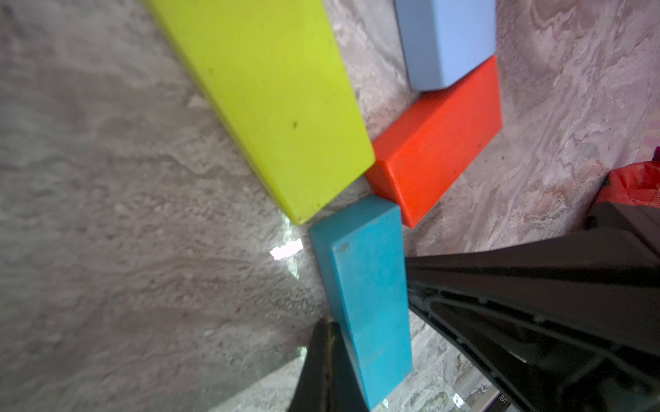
[request] From this photo, how wide is the adjoining red block near (431, 143)?
[reply] ~0.031 m
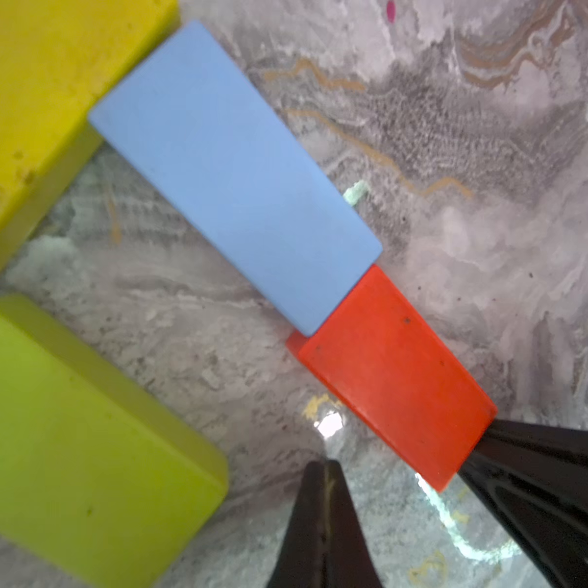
[request] From this photo, how wide is the light blue block near (185, 117)?
[reply] ~0.028 m
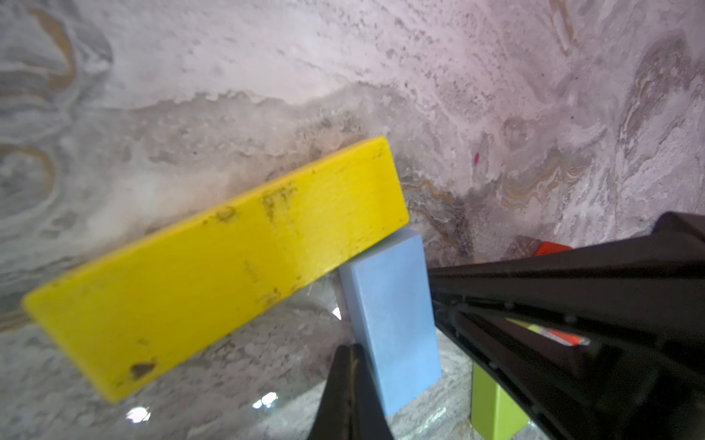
[request] From this photo, how wide is the yellow block near (143, 306)?
[reply] ~0.028 m
